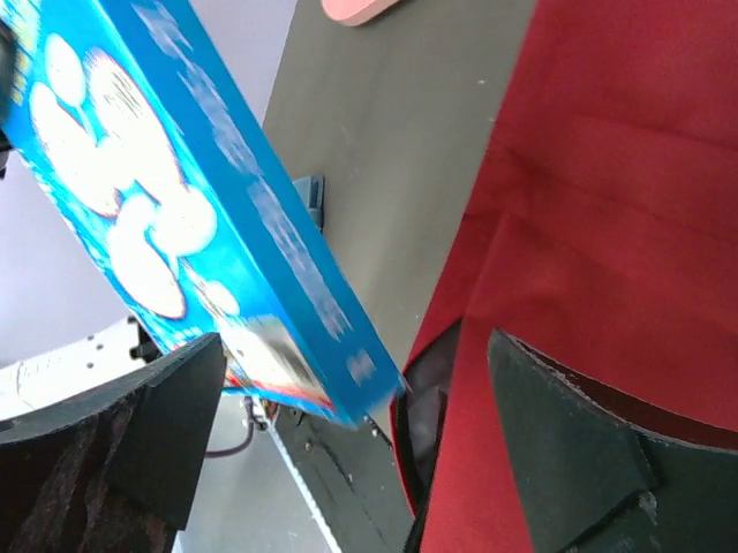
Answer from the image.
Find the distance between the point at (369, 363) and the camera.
The distance from the camera to the point at (369, 363) is 12.6 centimeters.
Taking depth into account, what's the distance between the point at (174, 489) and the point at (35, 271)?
A straight line from the point at (174, 489) to the point at (35, 271) would be 68.6 centimeters long.
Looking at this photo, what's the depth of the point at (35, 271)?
Looking through the camera, the point at (35, 271) is about 63.8 centimeters away.
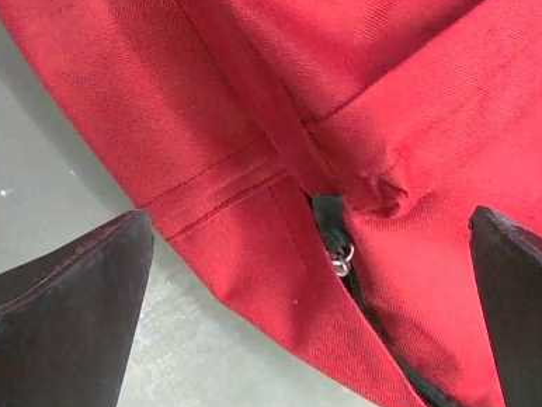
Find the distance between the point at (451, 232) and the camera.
The distance from the camera to the point at (451, 232) is 22.8 centimeters.
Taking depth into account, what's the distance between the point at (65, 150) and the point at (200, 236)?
A straight line from the point at (65, 150) to the point at (200, 236) would be 7.0 centimeters long.
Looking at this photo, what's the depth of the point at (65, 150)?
Looking through the camera, the point at (65, 150) is about 24.5 centimeters away.
